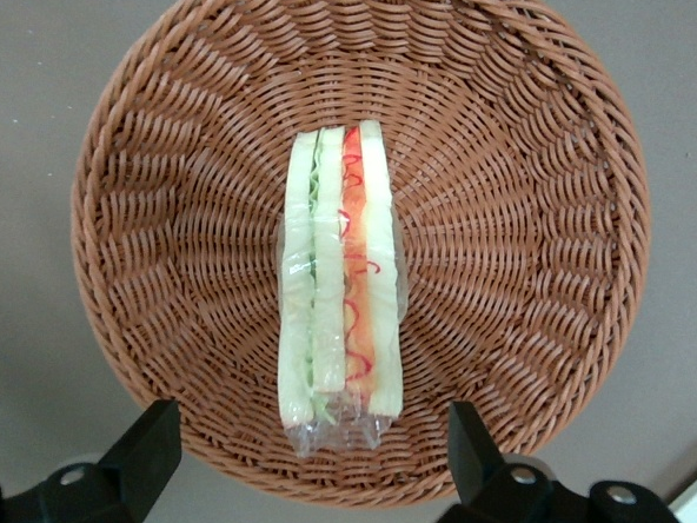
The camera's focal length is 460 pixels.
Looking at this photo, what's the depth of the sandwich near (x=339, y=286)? 19.2 cm.
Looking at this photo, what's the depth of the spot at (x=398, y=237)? 26.2 cm.
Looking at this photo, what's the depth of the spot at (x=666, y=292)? 28.2 cm.
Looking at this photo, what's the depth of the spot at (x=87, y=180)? 22.9 cm.
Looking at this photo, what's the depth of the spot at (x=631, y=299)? 22.5 cm.
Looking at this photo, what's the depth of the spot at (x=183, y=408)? 26.2 cm.
